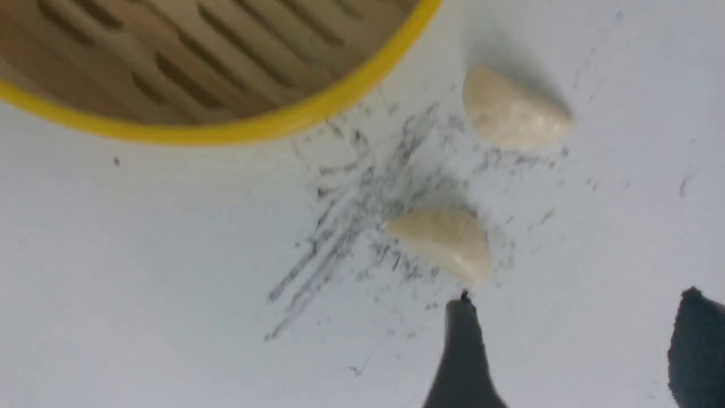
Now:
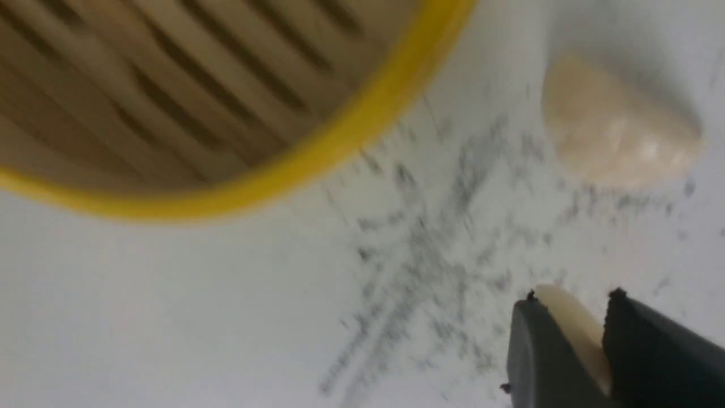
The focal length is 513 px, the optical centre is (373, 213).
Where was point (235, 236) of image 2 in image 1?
[211, 173]
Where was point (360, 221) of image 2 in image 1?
[321, 168]
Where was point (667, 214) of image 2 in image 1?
[550, 168]
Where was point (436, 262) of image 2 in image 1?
[383, 200]
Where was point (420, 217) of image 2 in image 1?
[370, 167]
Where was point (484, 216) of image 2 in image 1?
[422, 163]
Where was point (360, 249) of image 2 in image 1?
[318, 189]
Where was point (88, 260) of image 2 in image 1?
[65, 192]
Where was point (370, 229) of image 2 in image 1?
[328, 175]
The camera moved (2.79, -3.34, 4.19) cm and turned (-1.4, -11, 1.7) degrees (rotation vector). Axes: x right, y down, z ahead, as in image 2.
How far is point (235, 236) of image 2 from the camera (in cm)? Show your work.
Same point in image 1: (211, 173)
Lens distortion: small
With the camera's turn undone = (211, 173) rotated by (1.4, 11, -1.7) degrees = (313, 165)
Parallax in x = 313 - 235 = 78 px
Pixels from centre = 313 - 373 = -60 px
Depth = (focal length × move right - pixels from centre × move ahead) / parallax = (513 × 2.79 - (-60) × 4.19) / 78 = (1431.27 - (-251.4)) / 78 = 1682.67 / 78 = 21.6 cm
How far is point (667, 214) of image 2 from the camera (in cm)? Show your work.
Same point in image 1: (550, 168)
Lens distortion: small
With the camera's turn undone = (550, 168) rotated by (1.4, 11, -1.7) degrees = (668, 143)
Parallax in y = 143 - 214 = -71 px
Pixels from centre = 143 - 213 = -70 px
Depth = (focal length × move down - pixels from centre × move ahead) / parallax = (513 × (-3.34) - (-70) × 4.19) / (-71) = (-1713.42 - (-293.3)) / (-71) = -1420.12 / (-71) = 20.0 cm
